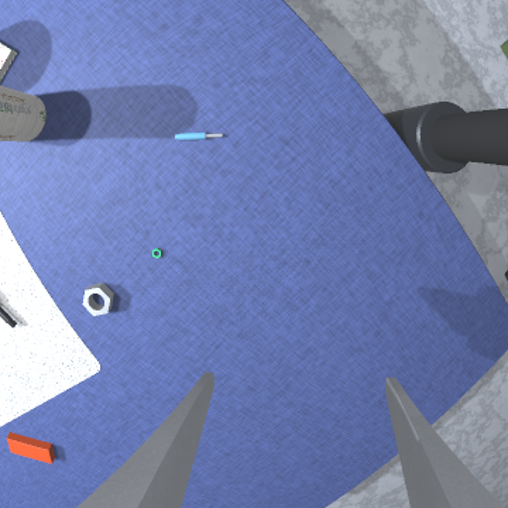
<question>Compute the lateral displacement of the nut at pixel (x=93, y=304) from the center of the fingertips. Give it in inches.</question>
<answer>Close to 9.6 inches left.</answer>
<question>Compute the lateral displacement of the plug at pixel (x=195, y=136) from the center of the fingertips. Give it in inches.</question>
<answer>Close to 4.4 inches left.</answer>
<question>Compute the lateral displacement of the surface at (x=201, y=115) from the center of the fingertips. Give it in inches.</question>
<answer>Close to 4.3 inches left.</answer>
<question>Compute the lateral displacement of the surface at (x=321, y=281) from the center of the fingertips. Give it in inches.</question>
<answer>Close to 0.8 inches right.</answer>
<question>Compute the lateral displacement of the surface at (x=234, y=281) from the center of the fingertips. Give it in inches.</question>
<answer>Close to 3.1 inches left.</answer>
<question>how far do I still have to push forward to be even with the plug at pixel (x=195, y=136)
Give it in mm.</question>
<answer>Roughly 262 millimetres ahead of the tips.</answer>
